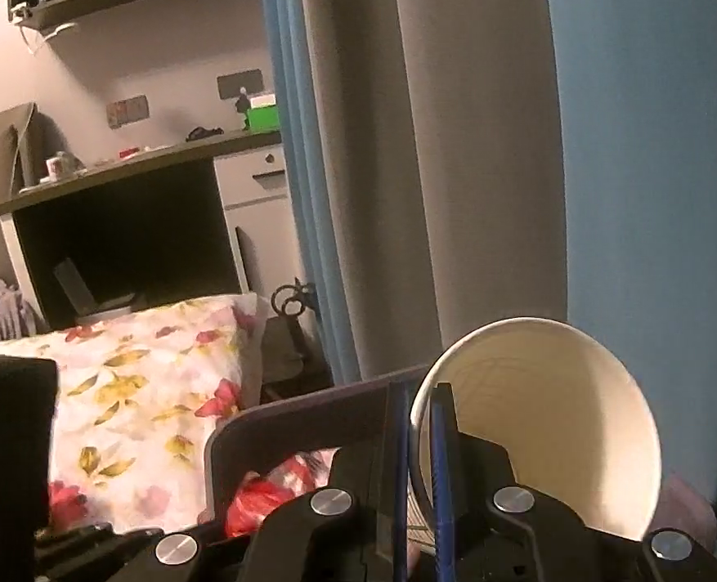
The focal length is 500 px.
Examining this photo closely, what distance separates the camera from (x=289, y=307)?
1.36 meters

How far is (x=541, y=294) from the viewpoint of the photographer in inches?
12.60

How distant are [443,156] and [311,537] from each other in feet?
0.93

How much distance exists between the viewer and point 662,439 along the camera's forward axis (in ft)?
0.69

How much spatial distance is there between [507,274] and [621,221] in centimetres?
12.8

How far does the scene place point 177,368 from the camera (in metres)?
0.48

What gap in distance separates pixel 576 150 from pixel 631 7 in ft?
0.27

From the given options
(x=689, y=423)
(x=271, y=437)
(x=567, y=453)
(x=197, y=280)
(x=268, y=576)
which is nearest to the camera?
(x=268, y=576)

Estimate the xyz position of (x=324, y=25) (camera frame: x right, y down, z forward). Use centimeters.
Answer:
(-3.2, -21.1, 36.6)

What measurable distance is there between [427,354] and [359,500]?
378 millimetres

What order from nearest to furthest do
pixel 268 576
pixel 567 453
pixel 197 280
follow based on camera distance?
pixel 268 576, pixel 567 453, pixel 197 280

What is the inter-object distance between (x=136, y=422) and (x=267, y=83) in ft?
5.45

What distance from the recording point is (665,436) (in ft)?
0.69

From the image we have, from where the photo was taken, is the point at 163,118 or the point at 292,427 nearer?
the point at 292,427

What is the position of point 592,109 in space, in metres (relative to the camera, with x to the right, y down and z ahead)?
(0.105, -0.083, 0.202)

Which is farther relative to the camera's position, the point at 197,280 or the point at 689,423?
the point at 197,280

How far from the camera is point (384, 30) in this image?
36.2cm

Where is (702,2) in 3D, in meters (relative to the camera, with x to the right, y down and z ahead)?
(0.115, -0.100, 0.123)

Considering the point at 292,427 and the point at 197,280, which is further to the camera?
the point at 197,280

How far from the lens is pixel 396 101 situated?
38.3cm

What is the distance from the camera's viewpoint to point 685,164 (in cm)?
15.7

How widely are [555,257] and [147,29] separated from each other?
6.173 ft

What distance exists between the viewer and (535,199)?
29.5 cm
